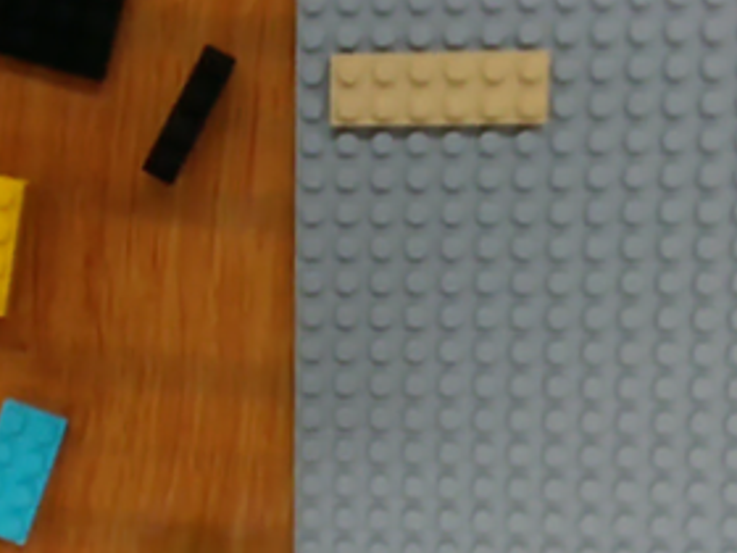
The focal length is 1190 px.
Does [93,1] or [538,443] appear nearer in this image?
[93,1]

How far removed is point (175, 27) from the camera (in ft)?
0.895

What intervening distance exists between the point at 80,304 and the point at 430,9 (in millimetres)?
106

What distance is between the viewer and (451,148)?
0.278 meters

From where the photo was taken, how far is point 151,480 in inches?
11.16

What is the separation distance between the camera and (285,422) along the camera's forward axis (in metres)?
0.284

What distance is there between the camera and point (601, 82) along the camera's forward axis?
0.280 meters

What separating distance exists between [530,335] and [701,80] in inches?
2.69

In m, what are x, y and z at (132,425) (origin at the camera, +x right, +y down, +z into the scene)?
(-0.056, 0.036, 0.282)

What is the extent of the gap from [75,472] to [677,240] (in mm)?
151

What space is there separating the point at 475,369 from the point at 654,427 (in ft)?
0.141

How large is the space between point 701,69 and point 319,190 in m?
0.088

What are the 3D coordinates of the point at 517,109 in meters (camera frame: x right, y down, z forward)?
(0.033, -0.038, 0.276)

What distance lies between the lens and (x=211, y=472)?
0.933 ft

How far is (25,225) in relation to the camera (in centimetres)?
27.5

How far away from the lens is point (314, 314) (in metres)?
0.279

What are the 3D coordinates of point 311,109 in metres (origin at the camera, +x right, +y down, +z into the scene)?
(-0.013, -0.039, 0.275)

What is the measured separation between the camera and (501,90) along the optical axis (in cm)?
27.6

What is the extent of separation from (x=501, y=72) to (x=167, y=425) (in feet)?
0.370
